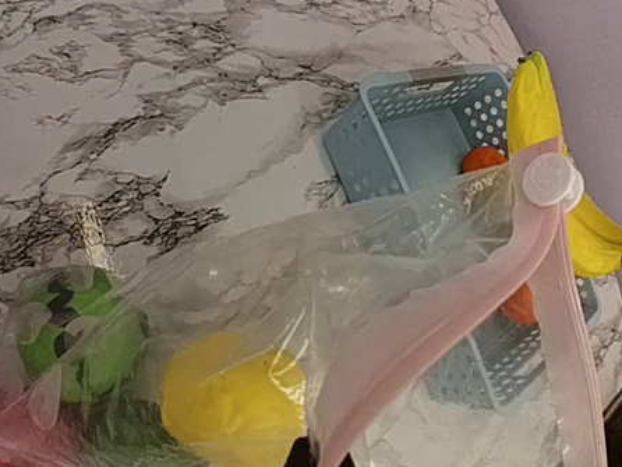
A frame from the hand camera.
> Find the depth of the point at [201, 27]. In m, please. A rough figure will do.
0.40
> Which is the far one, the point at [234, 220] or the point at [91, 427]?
point at [234, 220]
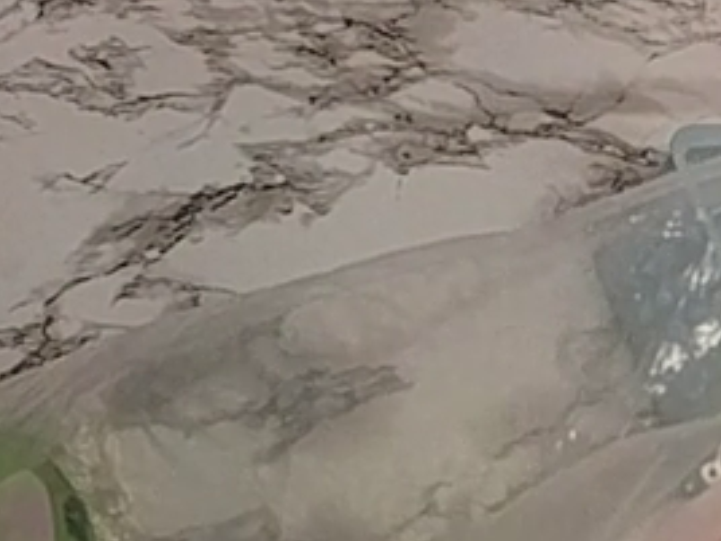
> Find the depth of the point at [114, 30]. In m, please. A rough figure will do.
0.39
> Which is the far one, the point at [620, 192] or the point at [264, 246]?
point at [620, 192]
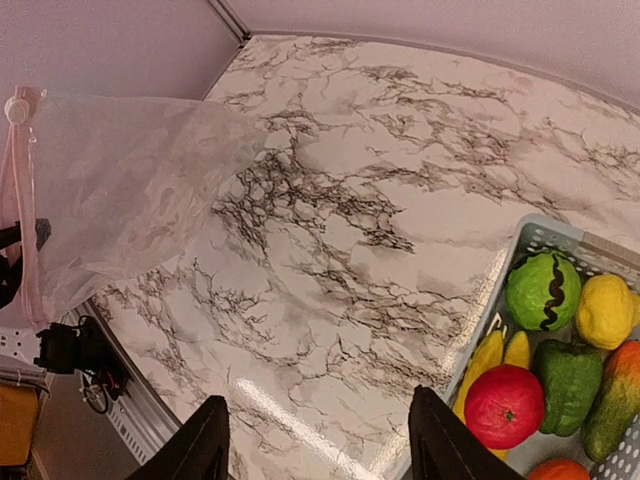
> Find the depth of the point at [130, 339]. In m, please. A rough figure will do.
0.55
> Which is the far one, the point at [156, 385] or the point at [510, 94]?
point at [156, 385]
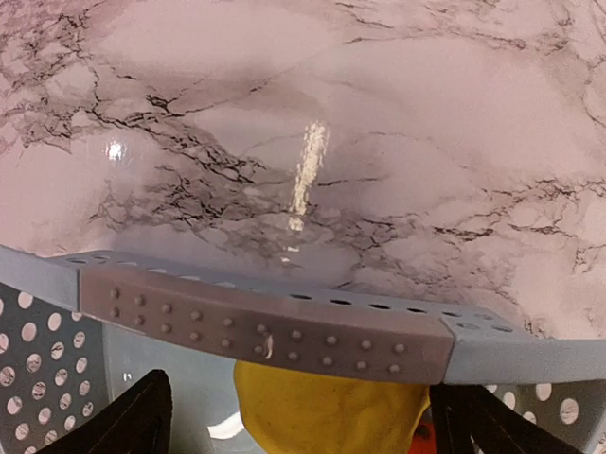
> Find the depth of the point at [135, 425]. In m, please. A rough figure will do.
0.07
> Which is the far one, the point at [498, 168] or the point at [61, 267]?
point at [498, 168]
